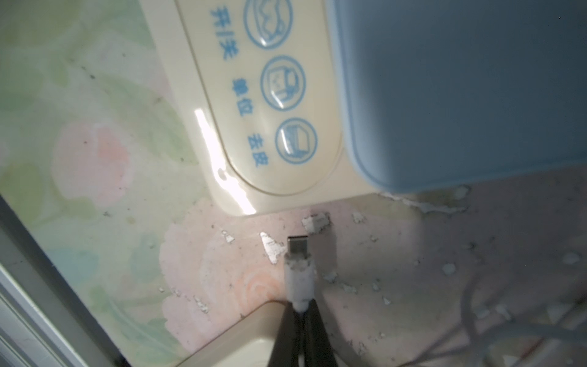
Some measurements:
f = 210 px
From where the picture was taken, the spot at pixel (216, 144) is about 0.065 meters away.
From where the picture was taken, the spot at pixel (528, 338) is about 0.102 meters away.
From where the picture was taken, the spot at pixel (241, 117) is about 0.062 meters away.
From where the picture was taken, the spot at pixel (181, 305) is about 0.116 meters away.
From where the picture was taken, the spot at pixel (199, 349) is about 0.127 meters away.
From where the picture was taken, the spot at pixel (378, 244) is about 0.093 meters away.
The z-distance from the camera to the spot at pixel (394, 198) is 0.086 meters.
